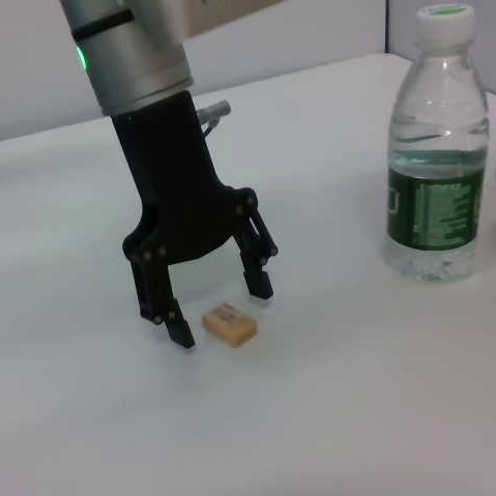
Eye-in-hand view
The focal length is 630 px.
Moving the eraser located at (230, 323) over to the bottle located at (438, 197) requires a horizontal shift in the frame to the right.
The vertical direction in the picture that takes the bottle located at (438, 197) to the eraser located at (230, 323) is down.
